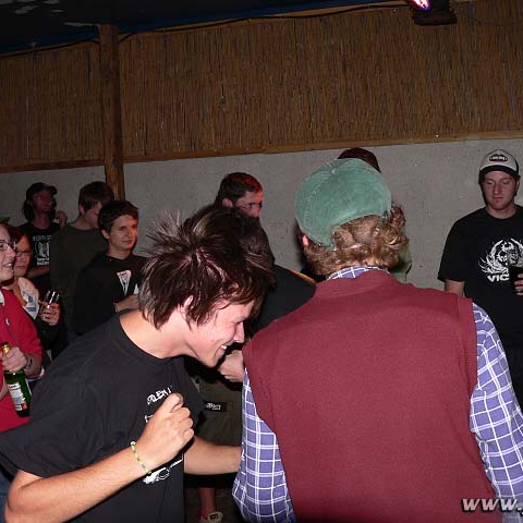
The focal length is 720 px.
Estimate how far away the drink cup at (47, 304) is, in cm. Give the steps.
Endpoints: (49, 289), (49, 320)
Actual size ≈ 12.9 cm
Size in pixels = 320 − 289 = 31 px
Distance = focal length × actual size / size in pixels = 720 × 12.9 / 31 = 299.6 cm
